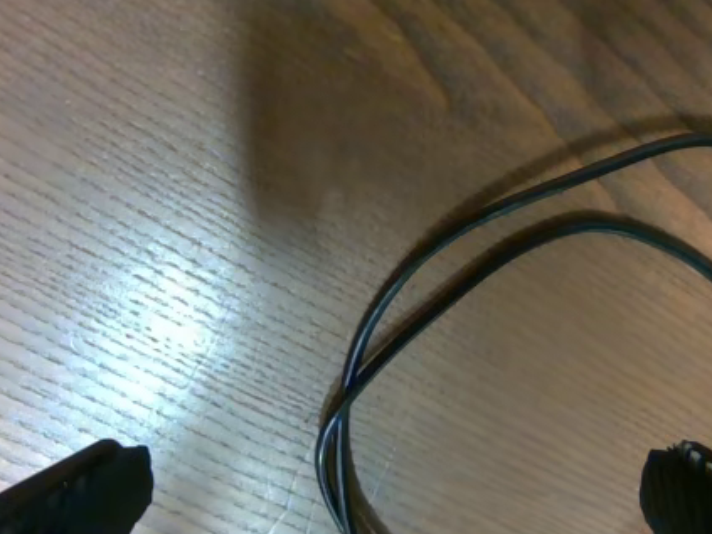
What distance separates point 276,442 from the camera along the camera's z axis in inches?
7.54

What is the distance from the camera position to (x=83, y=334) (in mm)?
177

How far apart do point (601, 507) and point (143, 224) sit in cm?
20.0

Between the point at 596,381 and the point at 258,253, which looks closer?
the point at 258,253

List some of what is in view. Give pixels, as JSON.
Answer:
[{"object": "black cables", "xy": [699, 140]}]

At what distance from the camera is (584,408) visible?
0.20 m

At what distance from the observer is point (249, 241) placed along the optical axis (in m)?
0.17

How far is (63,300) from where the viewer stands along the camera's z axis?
17.3 centimetres

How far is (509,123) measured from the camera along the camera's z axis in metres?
0.17

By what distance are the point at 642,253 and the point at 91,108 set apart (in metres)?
0.18

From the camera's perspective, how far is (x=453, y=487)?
0.20m

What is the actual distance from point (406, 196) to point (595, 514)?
0.15m

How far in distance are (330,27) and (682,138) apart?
11.6 centimetres

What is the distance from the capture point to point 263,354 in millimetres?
182

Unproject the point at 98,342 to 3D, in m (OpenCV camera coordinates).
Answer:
(-0.081, 0.024, 0.178)

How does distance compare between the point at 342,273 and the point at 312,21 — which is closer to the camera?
the point at 312,21

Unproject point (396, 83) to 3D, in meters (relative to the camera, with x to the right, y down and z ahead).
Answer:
(0.012, -0.054, 0.162)

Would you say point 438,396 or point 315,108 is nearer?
point 315,108
